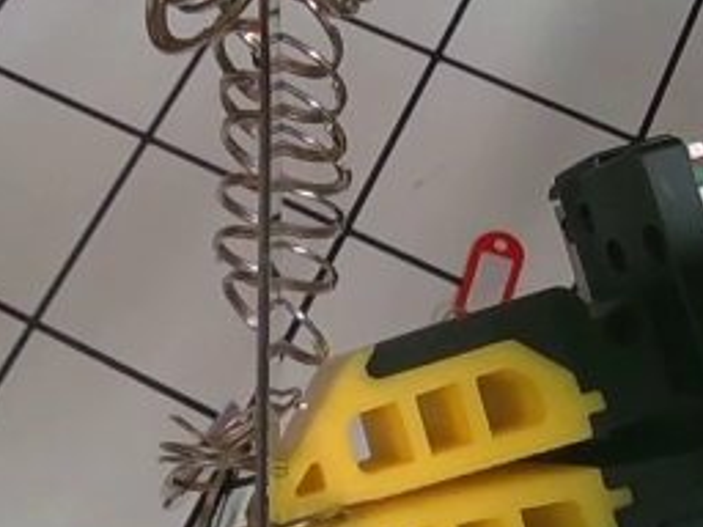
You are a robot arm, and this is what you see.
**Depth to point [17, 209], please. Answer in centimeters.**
47.4cm

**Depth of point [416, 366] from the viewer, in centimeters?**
18.9cm

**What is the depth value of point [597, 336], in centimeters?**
18.9cm

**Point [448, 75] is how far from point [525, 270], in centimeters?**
10.1cm

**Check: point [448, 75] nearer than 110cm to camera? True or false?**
true

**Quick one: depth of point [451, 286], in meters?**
0.477m

